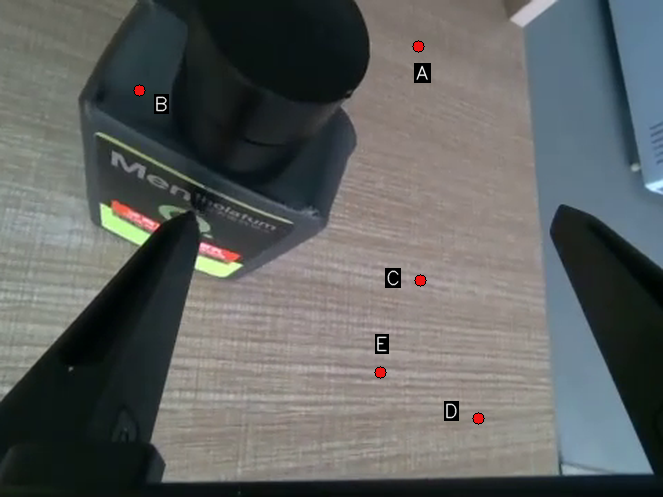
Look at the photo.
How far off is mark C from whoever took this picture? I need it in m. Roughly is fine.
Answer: Estimated at 0.24 meters.
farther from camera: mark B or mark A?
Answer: Mark A is further.
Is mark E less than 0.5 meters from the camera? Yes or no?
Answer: Yes.
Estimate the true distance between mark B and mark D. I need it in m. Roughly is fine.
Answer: Roughly 0.22 meters in a straight line.
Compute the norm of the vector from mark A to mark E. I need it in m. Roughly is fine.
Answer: Around 0.19 meters, point to point.
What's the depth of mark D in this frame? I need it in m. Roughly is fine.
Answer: It's about 0.24 meters away.
